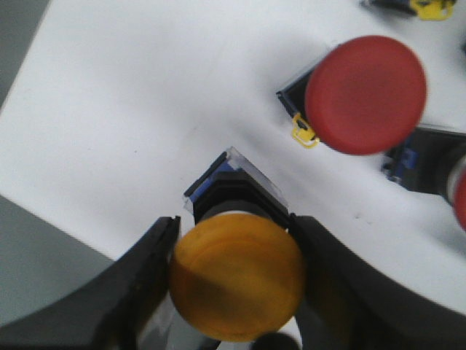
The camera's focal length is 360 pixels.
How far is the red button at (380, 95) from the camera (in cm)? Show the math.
Physical span ≈ 3.8 cm
Edge pixels: (305, 95), (426, 95)
Apparent span = 426 − 305 = 121 px
Depth = focal length × physical span / apparent span = 360 × 3.8 / 121 = 11.3 cm
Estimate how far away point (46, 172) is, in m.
0.206
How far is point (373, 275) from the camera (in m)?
0.081
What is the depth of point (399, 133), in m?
0.118
